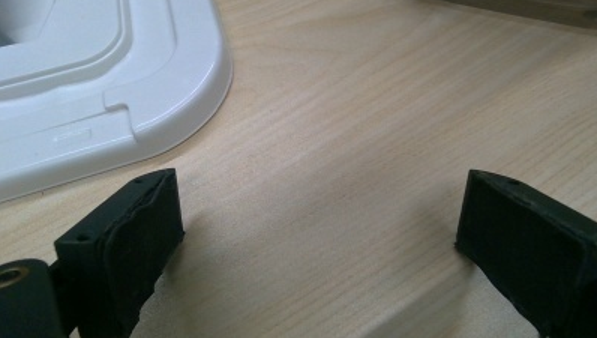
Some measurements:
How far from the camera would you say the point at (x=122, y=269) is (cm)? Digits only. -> 6.2
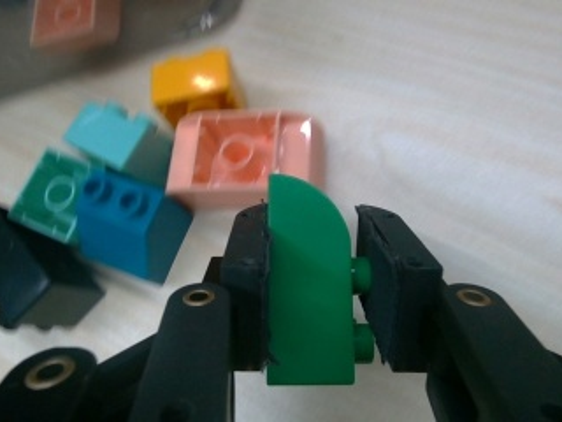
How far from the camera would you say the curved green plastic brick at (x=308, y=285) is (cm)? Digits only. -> 8.6
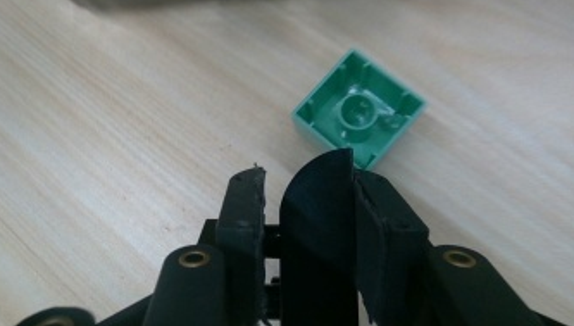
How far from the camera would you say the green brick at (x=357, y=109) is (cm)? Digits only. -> 13.4
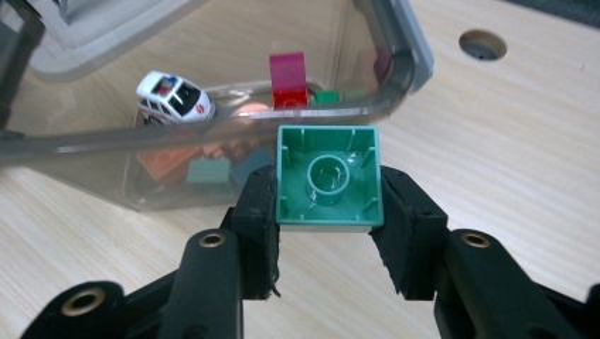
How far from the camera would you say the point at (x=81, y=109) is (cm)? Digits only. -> 28.1
